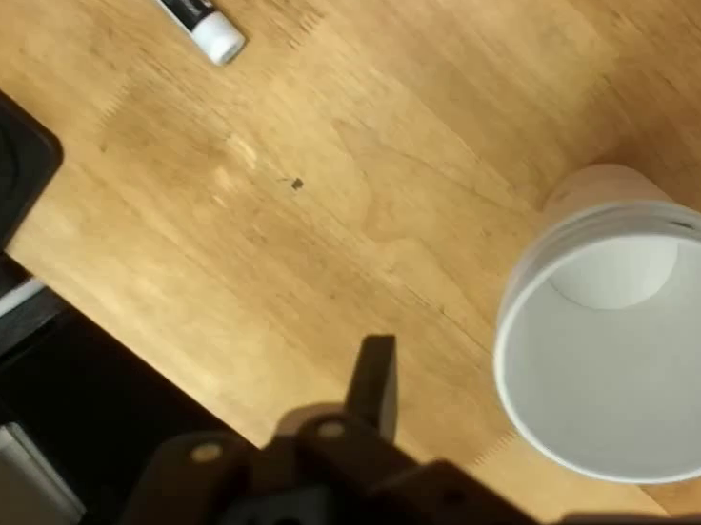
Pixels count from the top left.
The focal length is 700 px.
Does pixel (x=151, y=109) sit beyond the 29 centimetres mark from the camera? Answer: Yes
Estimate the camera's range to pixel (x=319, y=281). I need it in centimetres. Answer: 37.9 centimetres, roughly.
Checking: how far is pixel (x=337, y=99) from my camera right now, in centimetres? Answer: About 33.7 centimetres.
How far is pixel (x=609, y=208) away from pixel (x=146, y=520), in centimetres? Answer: They're about 17.4 centimetres apart.
